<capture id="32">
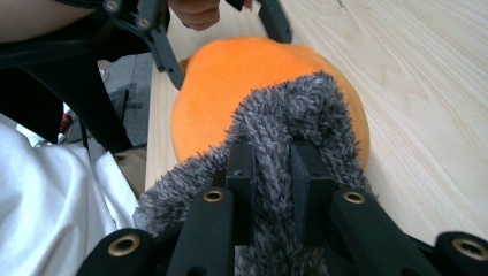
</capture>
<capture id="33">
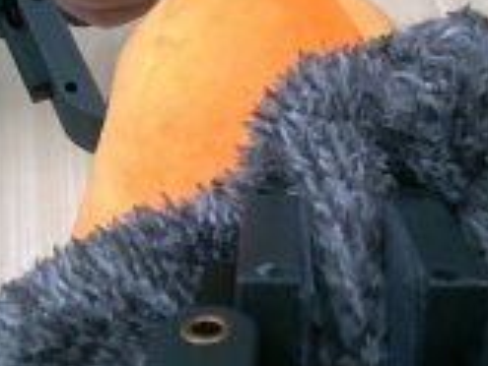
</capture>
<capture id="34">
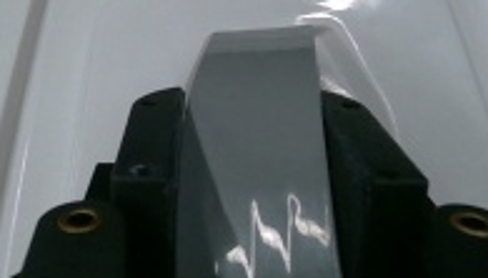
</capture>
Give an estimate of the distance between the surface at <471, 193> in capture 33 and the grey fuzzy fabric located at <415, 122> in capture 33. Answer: 1.4 centimetres or so.
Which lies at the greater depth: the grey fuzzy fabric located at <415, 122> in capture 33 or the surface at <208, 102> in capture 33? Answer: The surface at <208, 102> in capture 33.
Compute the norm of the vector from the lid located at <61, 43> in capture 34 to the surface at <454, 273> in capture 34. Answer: About 13.1 centimetres, straight-line.
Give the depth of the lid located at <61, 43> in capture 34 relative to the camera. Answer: 16.0 centimetres.
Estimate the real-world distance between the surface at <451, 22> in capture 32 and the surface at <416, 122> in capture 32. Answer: approx 14.7 centimetres
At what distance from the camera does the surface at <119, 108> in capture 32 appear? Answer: Around 135.6 centimetres.
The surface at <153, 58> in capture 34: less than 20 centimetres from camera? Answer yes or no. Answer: Yes
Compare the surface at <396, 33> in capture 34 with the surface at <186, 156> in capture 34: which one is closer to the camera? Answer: The surface at <186, 156> in capture 34, by the look of it.
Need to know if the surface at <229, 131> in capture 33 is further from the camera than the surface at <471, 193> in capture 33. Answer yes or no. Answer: Yes
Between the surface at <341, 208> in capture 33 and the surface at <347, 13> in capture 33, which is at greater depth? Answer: The surface at <347, 13> in capture 33 is the farther one.
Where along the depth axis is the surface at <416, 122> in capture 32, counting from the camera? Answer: It's about 20.3 centimetres away.
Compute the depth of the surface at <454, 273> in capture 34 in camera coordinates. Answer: Looks like 6.6 centimetres.
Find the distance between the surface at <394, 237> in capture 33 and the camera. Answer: Somewhere near 8.7 centimetres.
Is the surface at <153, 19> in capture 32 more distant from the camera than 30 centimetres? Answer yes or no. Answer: No
